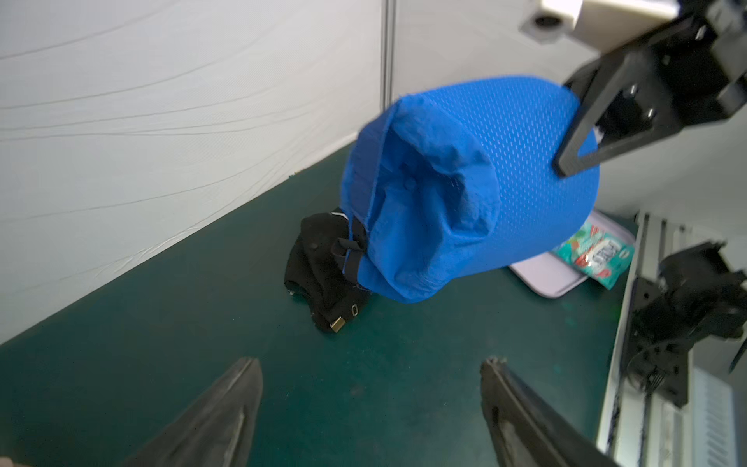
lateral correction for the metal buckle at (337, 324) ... left
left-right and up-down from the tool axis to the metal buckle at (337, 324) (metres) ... 0.049 to the left and 0.220 down
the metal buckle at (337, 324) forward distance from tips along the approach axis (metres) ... 0.232
